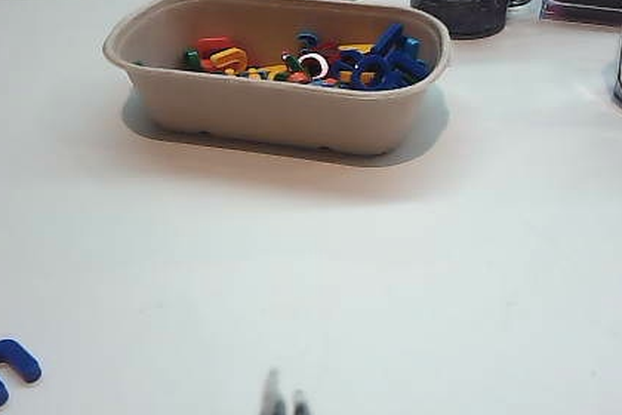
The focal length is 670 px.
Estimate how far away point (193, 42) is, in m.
0.432
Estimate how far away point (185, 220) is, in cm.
32.2
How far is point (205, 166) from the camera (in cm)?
35.7
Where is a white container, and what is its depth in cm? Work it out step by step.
Location: (224, 105)
Opposite edges: (106, 53), (429, 85)
Size in pixels = √((429 − 106)² + (85 − 53)²) = 325 px
Real size ≈ 17.0 cm
Distance = focal length × real size / size in pixels = 670 × 17.0 / 325 = 35.0 cm
